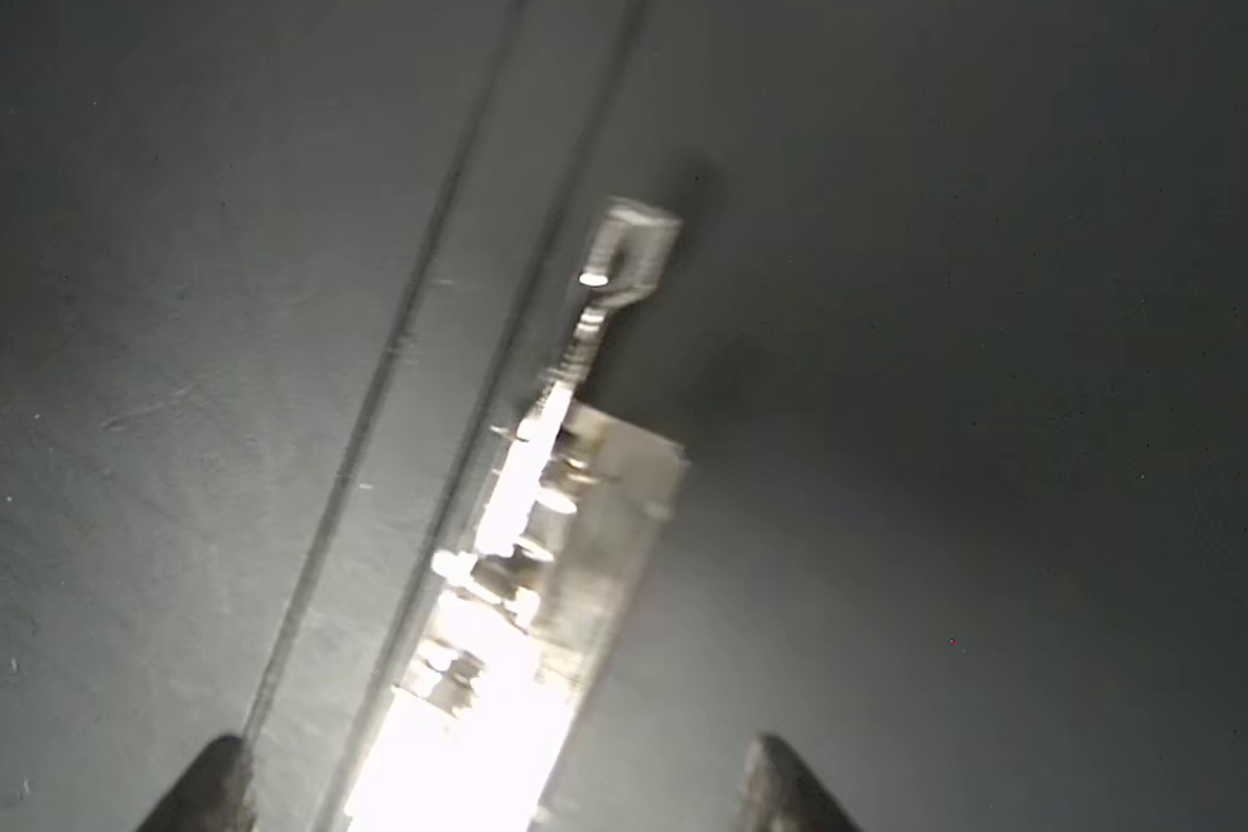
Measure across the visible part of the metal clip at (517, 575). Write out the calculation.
Physical span ~ 3.2 cm
Opposite edges: (451, 547), (618, 619)
Span in the image = sqrt((618 - 451)**2 + (619 - 547)**2) = 182 px
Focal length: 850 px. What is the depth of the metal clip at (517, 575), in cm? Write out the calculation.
Distance = focal length * physical span / span in the image = 850 * 3.2 / 182 = 14.9 cm
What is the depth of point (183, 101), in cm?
16.7
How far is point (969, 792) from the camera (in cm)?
13.5
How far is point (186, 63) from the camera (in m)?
0.17
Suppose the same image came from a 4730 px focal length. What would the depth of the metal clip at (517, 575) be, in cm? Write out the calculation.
Distance = focal length * physical span / span in the image = 4730 * 3.2 / 182 = 83.2 cm
